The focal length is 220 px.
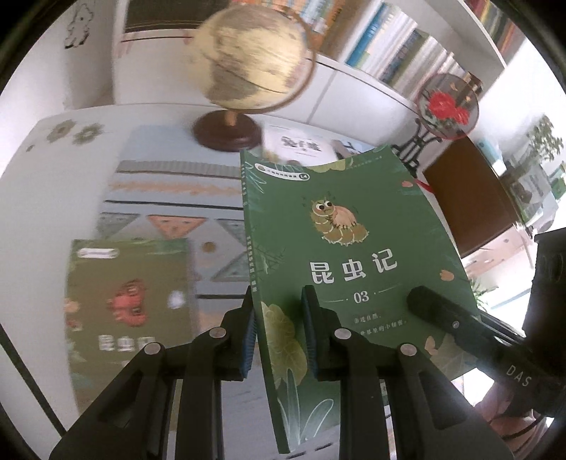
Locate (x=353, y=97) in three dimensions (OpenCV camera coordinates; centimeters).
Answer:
(18.4, -35.0, 44.9)

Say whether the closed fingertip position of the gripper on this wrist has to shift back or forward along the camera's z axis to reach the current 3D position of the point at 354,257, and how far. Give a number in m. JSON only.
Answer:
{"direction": "forward", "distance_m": 0.023}

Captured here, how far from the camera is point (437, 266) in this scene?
13.0 centimetres

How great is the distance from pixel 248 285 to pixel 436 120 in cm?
64.3

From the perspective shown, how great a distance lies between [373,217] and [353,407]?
0.150 m

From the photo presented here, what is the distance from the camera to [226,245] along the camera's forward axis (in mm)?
284

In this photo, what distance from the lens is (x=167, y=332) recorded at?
192 millimetres

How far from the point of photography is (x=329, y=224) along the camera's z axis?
0.168 m

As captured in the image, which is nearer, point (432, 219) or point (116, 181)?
point (432, 219)

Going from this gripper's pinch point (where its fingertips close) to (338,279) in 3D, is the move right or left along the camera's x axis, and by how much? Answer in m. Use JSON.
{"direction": "right", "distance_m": 0.039}

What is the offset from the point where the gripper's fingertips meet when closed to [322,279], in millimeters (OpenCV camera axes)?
(28, -6, 12)

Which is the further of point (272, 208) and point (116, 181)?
point (116, 181)

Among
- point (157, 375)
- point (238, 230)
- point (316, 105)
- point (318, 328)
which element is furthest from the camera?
point (316, 105)

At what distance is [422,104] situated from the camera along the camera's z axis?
42.0cm

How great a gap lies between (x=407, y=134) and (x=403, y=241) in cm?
60.1

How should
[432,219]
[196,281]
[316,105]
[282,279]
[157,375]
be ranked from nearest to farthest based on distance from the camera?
[157,375] < [282,279] < [432,219] < [196,281] < [316,105]

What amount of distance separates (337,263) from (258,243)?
2.30 inches

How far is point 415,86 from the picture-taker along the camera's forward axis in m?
0.424

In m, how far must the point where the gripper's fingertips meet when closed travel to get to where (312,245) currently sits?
0.042

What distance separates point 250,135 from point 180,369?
405mm

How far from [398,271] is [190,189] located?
0.293m

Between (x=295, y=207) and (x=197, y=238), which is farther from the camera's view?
(x=197, y=238)

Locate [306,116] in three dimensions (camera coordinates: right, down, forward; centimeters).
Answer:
(6.6, -30.7, 50.0)

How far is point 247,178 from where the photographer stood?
16.3 cm

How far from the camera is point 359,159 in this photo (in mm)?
211

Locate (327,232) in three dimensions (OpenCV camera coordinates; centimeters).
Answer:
(3.5, -0.2, 16.3)

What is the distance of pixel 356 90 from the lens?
16.96 inches
